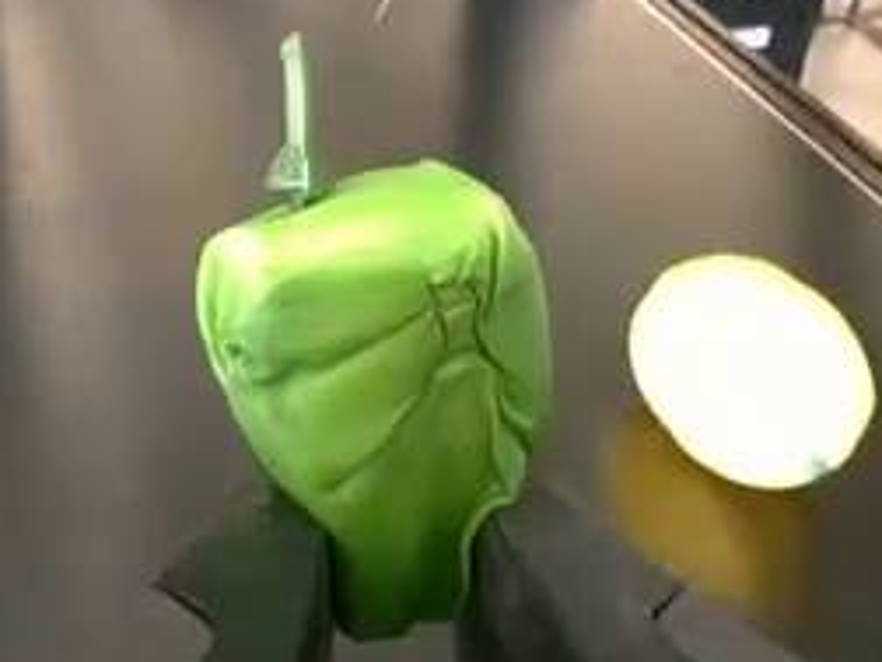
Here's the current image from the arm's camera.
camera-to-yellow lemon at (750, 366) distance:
27.7 cm.
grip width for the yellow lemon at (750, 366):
6.1 cm.
